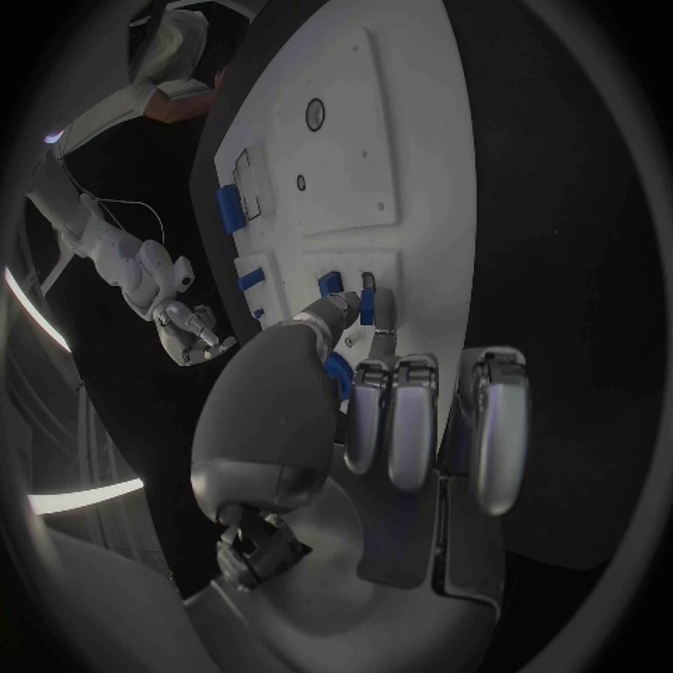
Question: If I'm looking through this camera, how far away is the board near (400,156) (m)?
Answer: About 0.094 m.

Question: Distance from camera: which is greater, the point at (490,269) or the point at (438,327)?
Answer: The point at (438,327) is further away.

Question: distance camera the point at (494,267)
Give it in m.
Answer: 0.088 m.

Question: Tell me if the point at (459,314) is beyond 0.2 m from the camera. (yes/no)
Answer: no

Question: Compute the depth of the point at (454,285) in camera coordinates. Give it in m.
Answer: 0.107 m.

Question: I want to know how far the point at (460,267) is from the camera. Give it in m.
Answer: It's about 0.100 m away.

